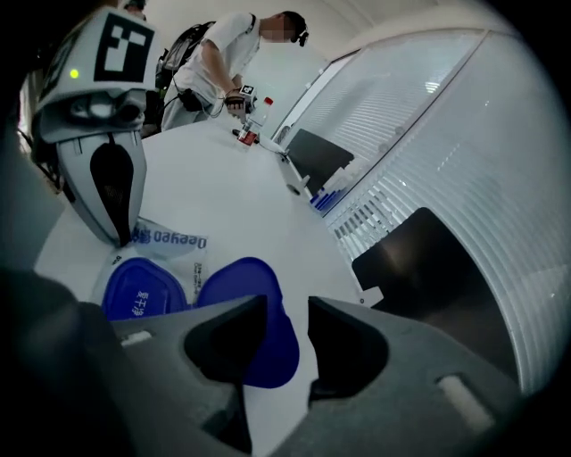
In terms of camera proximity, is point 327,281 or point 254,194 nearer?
point 327,281

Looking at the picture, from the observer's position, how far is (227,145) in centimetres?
43.6

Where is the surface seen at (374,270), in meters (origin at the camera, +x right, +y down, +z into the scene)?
(0.204, 0.100, 0.275)

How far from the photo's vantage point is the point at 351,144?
0.481m

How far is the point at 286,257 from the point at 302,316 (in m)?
0.102

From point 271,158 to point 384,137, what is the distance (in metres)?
0.517

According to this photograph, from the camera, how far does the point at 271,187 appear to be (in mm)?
401

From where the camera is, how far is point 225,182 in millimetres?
279

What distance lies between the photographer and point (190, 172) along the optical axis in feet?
0.750

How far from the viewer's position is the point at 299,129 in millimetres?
919

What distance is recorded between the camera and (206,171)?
263mm

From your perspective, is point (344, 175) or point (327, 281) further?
point (344, 175)

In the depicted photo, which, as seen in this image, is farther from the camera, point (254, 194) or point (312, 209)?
point (312, 209)

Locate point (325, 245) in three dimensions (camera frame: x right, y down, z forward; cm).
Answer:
(10.3, 4.8, 35.1)

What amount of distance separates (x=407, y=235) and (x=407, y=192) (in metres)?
0.128

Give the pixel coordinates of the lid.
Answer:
(241, 280)

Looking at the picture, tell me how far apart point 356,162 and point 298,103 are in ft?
5.925

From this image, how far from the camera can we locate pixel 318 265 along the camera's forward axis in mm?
280
